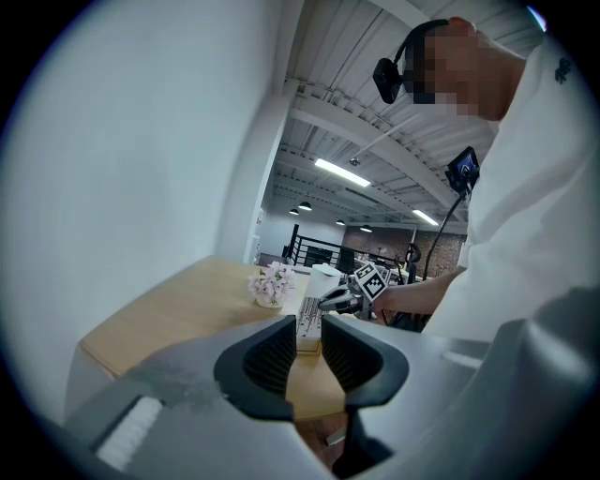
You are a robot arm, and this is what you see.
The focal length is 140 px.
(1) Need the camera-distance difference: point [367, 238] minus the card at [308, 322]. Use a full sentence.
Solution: Relative to the card at [308, 322], point [367, 238] is further back by 3.96 m.
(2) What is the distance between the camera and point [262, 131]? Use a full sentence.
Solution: The distance between the lens and point [262, 131] is 1.23 m.
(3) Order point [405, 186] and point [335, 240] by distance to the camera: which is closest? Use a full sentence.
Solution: In this photo, of point [405, 186] and point [335, 240], the one closer to the camera is point [405, 186].
